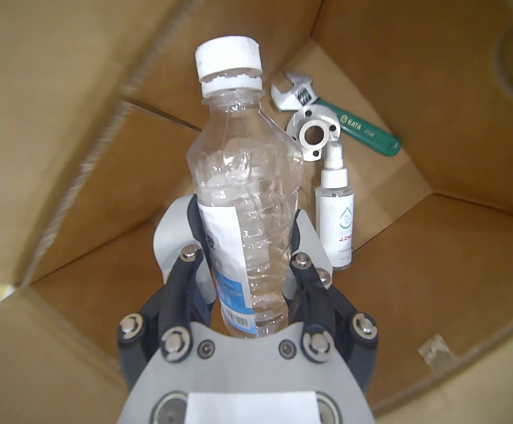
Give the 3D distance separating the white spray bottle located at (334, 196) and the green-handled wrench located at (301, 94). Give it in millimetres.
110 millimetres
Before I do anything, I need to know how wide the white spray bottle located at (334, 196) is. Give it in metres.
0.038 metres
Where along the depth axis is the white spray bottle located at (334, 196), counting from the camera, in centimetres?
19.5 centimetres
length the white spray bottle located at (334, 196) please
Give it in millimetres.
143 millimetres
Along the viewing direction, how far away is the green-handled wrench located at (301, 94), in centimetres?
19.3 centimetres
